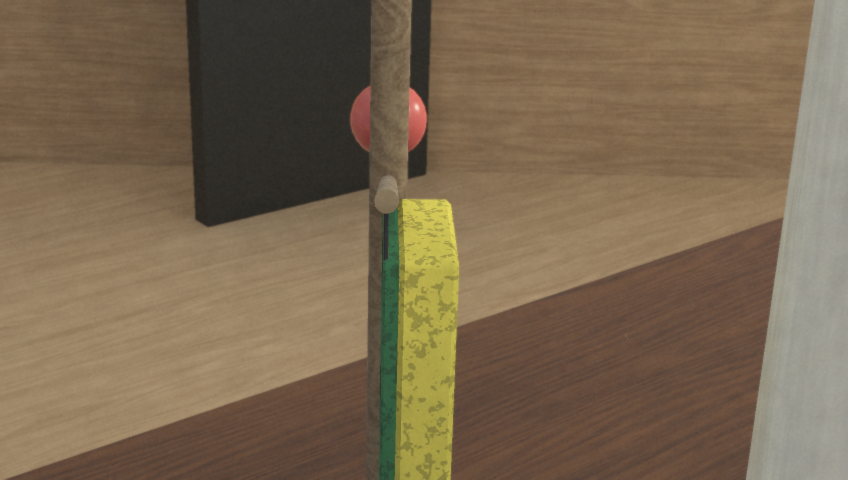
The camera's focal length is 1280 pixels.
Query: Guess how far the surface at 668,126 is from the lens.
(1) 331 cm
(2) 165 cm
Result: 1
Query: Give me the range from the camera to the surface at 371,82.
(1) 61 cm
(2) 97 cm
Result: 1
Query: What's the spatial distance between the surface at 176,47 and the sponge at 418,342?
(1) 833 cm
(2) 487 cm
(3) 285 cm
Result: 3
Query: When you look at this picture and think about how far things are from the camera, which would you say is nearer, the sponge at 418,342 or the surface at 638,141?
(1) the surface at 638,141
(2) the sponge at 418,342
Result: 2
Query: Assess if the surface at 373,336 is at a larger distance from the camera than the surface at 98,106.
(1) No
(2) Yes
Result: 1
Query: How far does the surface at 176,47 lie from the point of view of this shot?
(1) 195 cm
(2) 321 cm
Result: 2
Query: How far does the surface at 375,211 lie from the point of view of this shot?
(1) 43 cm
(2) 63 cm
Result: 2
